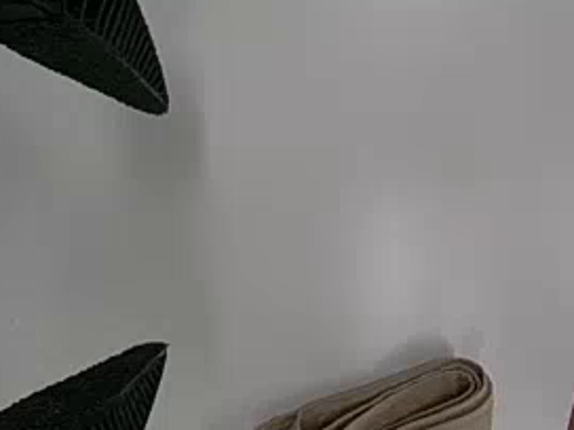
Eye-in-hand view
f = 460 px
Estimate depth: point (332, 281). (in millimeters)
306

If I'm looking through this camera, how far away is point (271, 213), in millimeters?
274

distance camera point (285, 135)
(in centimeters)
26.4

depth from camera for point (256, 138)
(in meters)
0.257

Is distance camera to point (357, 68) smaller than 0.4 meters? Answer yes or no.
yes

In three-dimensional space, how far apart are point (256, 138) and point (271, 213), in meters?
0.046

